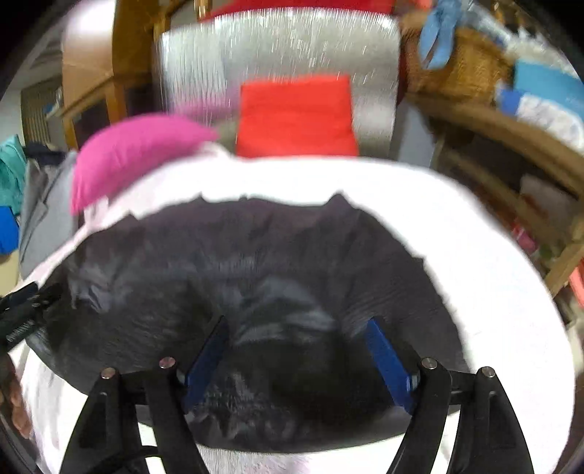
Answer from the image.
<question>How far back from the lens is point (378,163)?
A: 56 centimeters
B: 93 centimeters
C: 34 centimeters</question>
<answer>A</answer>
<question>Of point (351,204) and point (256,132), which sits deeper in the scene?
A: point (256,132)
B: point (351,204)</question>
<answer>A</answer>
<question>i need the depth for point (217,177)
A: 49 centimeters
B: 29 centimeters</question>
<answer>A</answer>
